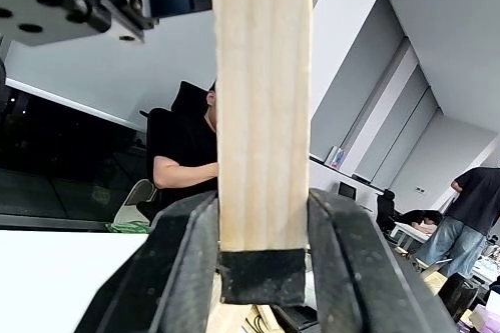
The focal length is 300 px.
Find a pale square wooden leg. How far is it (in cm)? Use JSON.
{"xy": [258, 72], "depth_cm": 9.4}
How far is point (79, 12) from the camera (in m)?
0.10
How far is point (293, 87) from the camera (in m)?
0.09
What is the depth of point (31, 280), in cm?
42.3
